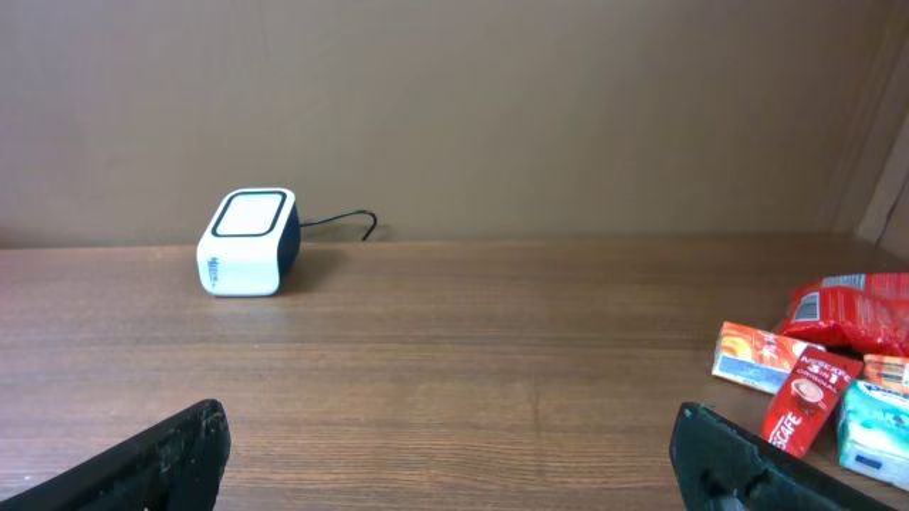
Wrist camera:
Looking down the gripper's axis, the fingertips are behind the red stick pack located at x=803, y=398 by 6.9 in.
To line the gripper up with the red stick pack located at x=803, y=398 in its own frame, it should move 9.6 in right and 5.9 in down.
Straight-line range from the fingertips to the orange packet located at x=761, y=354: 14.3 in.
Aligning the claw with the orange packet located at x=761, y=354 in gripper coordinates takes 9.6 in right and 5.9 in down.
